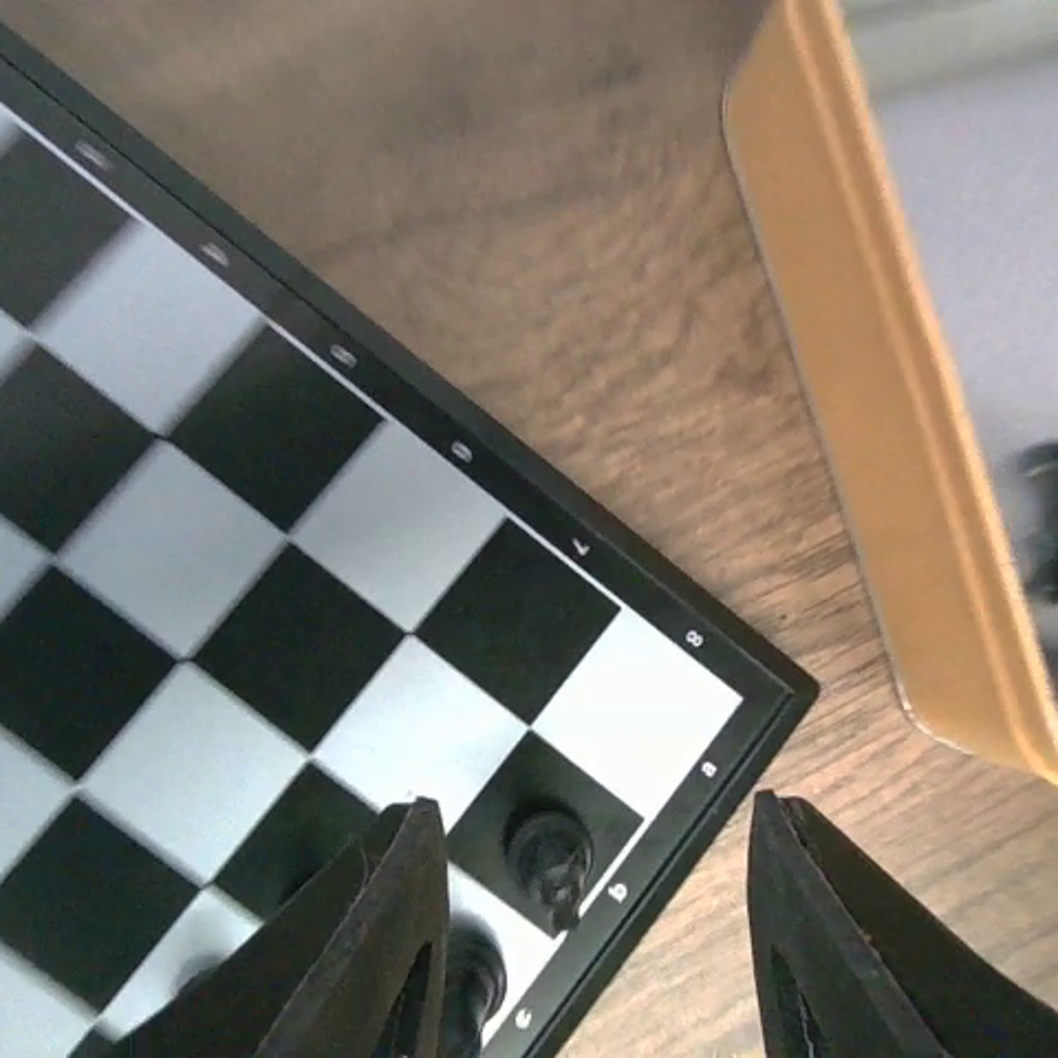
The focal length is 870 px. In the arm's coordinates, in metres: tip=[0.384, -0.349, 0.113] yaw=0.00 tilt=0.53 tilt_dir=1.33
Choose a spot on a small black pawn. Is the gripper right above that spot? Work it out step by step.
Small black pawn: pixel (549, 849)
Spot straight below the gripper: (543, 737)
Gap right in the picture ~ 0.001 m
Gap up in the picture ~ -0.023 m
Picture right, in the arm's axes = (cos(yaw), sin(yaw)) = (cos(0.00), sin(0.00)) = (1.000, 0.000)
Picture up, in the arm's axes = (-sin(yaw), cos(yaw)) = (0.000, 1.000)
Move = gap right * picture right + gap up * picture up = 0.001 * (1.000, 0.000) + (-0.023) * (0.000, 1.000) = (0.001, -0.023) m
New position = tip + move = (0.384, -0.349) + (0.001, -0.023) = (0.385, -0.372) m
Distance to move = sqrt(0.001**2 + (-0.023)**2) = 0.023 m
Lined up (within 0.02 m)? 0.023 >= 0.02, so no
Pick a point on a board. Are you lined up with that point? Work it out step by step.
Board: pixel (230, 594)
Spot straight below the gripper: (543, 737)
Gap right in the picture ~ -0.063 m
Gap up in the picture ~ 0.030 m
Picture right, in the arm's axes = (cos(yaw), sin(yaw)) = (cos(0.00), sin(0.00)) = (1.000, 0.000)
Picture up, in the arm's axes = (-sin(yaw), cos(yaw)) = (0.000, 1.000)
Move = gap right * picture right + gap up * picture up = -0.063 * (1.000, 0.000) + 0.030 * (0.000, 1.000) = (-0.063, 0.030) m
New position = tip + move = (0.384, -0.349) + (-0.063, 0.030) = (0.321, -0.319) m
Distance to move = sqrt((-0.063)**2 + 0.030**2) = 0.070 m
Lined up (within 0.02 m)? 0.070 >= 0.02, so no
